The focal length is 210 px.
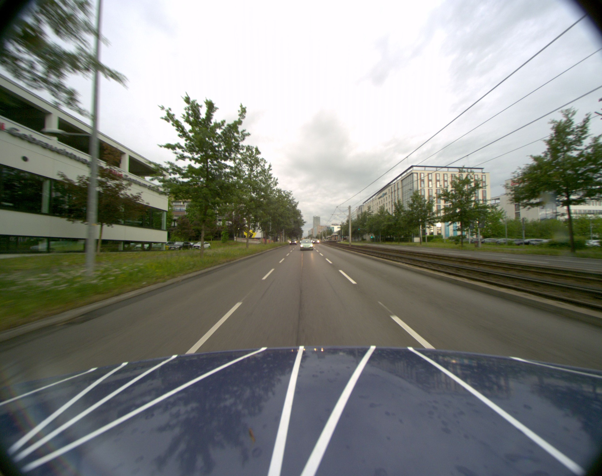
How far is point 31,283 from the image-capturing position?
5383 millimetres

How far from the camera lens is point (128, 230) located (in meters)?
20.8

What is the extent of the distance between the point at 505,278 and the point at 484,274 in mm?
986

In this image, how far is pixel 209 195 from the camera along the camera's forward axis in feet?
39.8

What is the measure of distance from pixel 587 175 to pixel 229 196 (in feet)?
96.9

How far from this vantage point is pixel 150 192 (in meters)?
23.9

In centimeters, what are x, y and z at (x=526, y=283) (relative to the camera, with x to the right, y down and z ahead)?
(728, 140, 687)

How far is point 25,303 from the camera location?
15.5ft

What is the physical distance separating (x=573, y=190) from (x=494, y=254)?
734cm

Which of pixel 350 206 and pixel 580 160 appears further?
pixel 350 206

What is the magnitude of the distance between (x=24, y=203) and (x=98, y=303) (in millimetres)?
17242

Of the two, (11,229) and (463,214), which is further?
(463,214)

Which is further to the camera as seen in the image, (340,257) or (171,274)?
(340,257)

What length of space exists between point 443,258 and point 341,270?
34.2 feet

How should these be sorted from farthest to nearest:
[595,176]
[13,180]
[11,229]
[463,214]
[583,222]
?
[583,222] > [463,214] > [595,176] > [13,180] > [11,229]

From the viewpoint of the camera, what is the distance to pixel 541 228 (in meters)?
59.6

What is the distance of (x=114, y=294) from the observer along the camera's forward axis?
616cm

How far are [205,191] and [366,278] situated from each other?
10.1 m

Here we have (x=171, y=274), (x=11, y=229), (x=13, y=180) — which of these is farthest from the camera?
(x=13, y=180)

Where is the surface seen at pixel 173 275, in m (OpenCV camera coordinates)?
(-5.43, 1.47, 8.90)

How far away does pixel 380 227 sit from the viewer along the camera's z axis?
6851cm

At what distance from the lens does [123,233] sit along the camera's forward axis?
20.3 metres

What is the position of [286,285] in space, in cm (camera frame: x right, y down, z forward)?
(-56, 164, 774)
